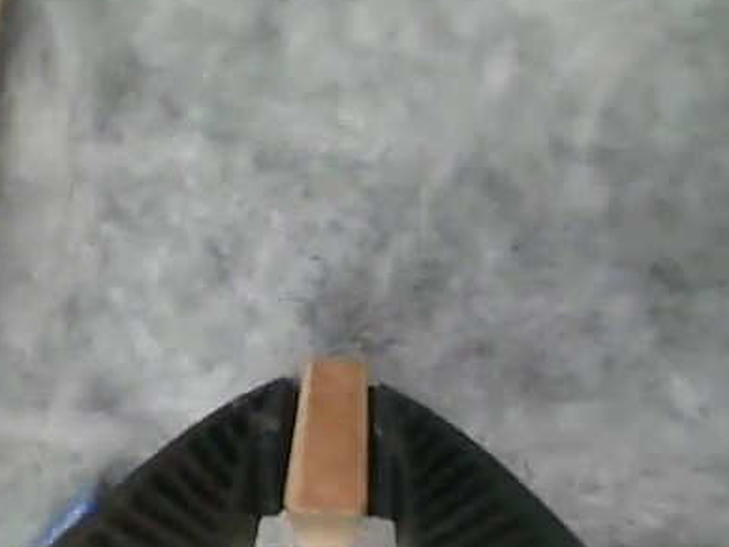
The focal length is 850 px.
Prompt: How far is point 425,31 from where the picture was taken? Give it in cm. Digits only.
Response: 10.6

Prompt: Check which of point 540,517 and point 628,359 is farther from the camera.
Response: point 628,359

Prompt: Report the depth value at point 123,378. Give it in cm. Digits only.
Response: 12.4

